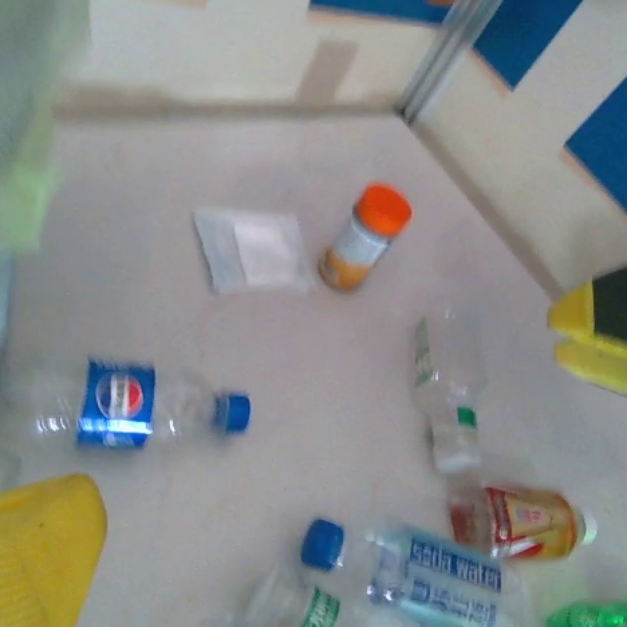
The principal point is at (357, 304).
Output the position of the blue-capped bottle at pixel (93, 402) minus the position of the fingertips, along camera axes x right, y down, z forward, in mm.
[-163, 25, 227]
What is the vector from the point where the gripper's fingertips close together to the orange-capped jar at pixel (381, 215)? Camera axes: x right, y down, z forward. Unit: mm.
[20, -116, 382]
